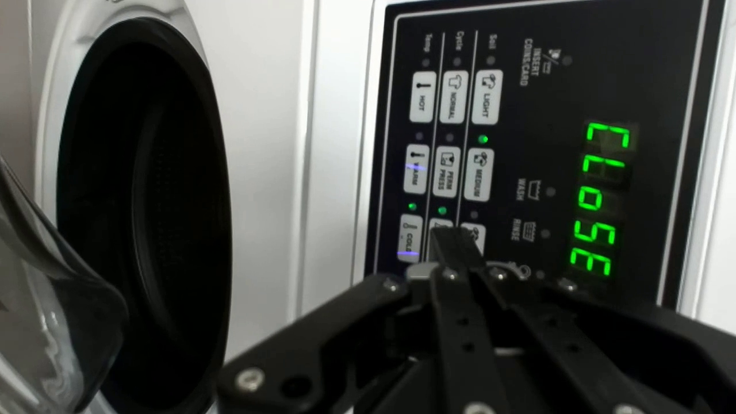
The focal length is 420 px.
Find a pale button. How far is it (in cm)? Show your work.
Position in the image: (446, 172)
Opposite edges: (444, 197), (448, 146)
Size in the image = √((448 - 444)² + (197 - 146)²) = 51 px
Physical size ≈ 2.5 cm
Depth = focal length × physical size / size in the image = 420 × 2.5 / 51 = 20.6 cm
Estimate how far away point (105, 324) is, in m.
0.411
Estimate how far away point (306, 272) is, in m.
0.264
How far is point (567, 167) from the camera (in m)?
0.183
